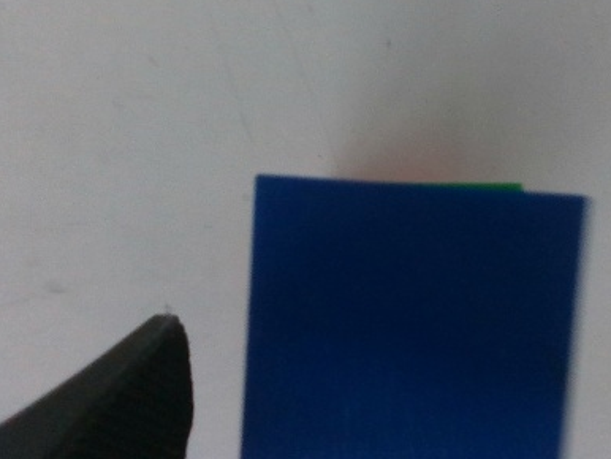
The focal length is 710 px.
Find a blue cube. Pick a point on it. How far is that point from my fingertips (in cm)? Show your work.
Where the fingertips would meet: at (404, 376), depth ~ 11.9 cm
Blue cube: at (410, 322), depth ~ 15.7 cm
Ahead = object depth - fingertip depth = 15.7 - 11.9 = 3.8 cm
Right of the fingertips ~ 0.4 cm
Down from the fingertips ~ -0.2 cm
Total distance = sqrt(ahead**2 + right**2 + down**2) = sqrt(3.8**2 + 0.4**2 + (-0.2)**2) = 3.8 cm
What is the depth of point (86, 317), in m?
0.267
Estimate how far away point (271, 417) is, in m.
0.156
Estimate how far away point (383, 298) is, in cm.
15.7
